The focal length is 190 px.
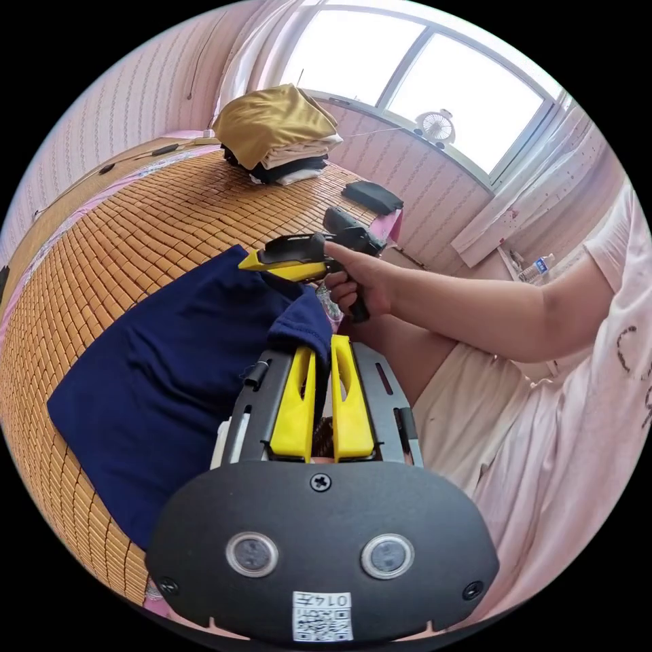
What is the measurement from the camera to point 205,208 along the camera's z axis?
1.321ft

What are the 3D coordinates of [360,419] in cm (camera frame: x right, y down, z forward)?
(1.3, 3.4, 7.0)

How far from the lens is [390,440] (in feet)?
0.202

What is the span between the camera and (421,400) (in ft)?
0.781

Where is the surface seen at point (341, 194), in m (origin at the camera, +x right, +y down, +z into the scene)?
(0.057, -0.550, 0.651)

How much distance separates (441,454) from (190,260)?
0.538m

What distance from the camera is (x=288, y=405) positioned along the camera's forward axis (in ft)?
0.244

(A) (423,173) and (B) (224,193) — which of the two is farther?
(A) (423,173)

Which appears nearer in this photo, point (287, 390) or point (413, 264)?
point (287, 390)

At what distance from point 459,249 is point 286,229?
4.783 ft

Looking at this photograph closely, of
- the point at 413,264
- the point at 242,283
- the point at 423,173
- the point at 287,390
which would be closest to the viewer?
the point at 287,390

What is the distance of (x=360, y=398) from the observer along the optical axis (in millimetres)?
79

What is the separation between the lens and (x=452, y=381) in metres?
0.222

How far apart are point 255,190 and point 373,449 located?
714 millimetres

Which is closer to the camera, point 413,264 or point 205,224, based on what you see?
point 205,224

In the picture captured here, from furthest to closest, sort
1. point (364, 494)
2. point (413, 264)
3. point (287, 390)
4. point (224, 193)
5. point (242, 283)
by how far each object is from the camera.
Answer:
1. point (413, 264)
2. point (224, 193)
3. point (242, 283)
4. point (287, 390)
5. point (364, 494)

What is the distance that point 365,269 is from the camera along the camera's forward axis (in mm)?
238

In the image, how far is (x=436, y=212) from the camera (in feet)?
4.059

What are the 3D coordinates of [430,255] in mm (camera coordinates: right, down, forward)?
(952, -702, 1537)

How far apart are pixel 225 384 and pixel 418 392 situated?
0.275 m

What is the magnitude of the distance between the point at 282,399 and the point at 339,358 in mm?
41

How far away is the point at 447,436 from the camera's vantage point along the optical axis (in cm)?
19.3

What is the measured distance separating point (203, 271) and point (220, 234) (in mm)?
137
